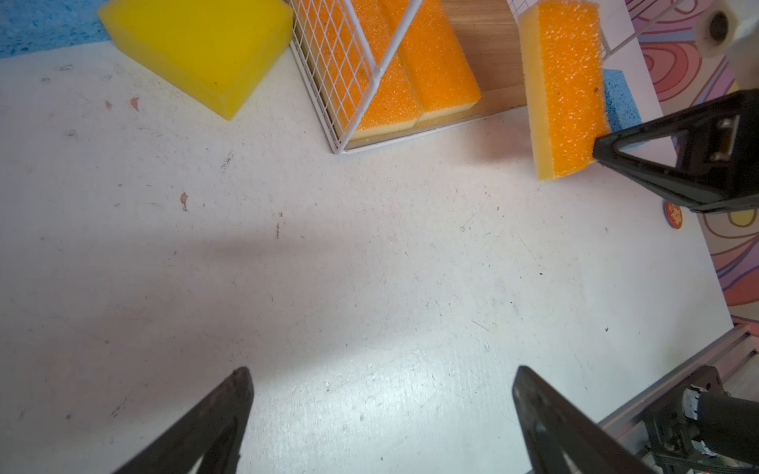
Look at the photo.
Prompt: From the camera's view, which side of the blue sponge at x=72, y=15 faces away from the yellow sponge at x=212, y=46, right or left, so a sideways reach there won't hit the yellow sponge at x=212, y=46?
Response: left

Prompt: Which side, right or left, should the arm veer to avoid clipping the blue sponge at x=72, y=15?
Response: right

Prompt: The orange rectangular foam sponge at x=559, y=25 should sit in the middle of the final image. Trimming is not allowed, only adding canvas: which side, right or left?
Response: right

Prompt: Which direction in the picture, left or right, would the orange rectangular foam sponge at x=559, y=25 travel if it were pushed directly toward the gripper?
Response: left

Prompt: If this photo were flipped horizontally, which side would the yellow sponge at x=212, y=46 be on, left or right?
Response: right

